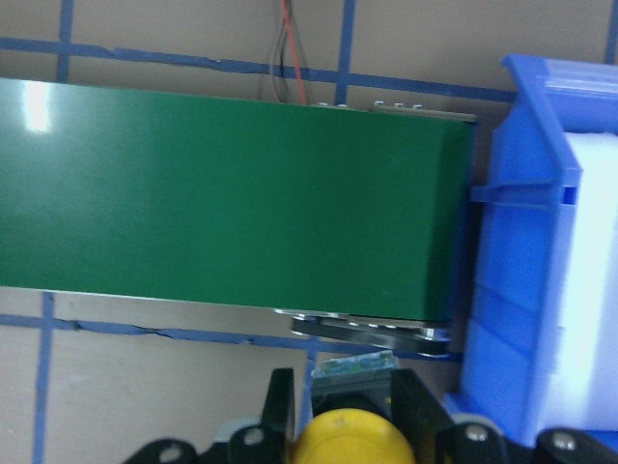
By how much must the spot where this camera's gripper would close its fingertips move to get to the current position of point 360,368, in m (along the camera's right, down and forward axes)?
(0.006, -0.008, 0.008)

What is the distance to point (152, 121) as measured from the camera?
1.031ft

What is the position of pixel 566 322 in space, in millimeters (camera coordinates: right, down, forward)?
(217, 80, 383)

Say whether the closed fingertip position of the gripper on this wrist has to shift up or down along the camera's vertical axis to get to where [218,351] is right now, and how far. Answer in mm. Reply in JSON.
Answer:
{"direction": "down", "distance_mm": 51}

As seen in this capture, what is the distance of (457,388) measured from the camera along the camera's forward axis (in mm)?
414

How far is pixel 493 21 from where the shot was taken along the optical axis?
384mm

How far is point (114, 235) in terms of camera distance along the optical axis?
0.32m

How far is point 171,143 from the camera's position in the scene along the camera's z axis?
31.7 centimetres

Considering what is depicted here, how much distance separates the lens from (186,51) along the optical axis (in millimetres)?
377

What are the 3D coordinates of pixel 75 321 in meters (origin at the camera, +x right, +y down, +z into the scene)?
(-0.215, 0.083, 0.400)

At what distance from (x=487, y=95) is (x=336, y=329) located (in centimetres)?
24.0

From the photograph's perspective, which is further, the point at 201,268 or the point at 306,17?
the point at 306,17

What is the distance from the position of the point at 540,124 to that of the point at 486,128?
0.10 meters

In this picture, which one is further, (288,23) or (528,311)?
(288,23)

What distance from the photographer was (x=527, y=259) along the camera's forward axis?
30.4 cm

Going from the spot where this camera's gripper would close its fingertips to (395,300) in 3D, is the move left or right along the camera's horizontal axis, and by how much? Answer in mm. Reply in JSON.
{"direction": "right", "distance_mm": 49}

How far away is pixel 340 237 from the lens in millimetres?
328

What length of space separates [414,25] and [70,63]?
0.29 metres

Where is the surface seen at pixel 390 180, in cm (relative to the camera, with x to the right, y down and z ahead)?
(5.5, -3.6, 32.6)

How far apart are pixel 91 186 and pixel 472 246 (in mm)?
315

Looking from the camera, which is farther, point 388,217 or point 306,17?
point 306,17

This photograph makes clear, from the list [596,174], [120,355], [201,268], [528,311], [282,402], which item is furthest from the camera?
[120,355]

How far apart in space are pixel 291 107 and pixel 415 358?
25.1 cm

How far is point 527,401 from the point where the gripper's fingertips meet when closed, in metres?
0.18

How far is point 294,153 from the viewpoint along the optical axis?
32.1 centimetres

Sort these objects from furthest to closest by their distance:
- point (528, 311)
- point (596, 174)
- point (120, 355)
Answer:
point (120, 355), point (596, 174), point (528, 311)

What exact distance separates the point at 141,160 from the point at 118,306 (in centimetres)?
15.4
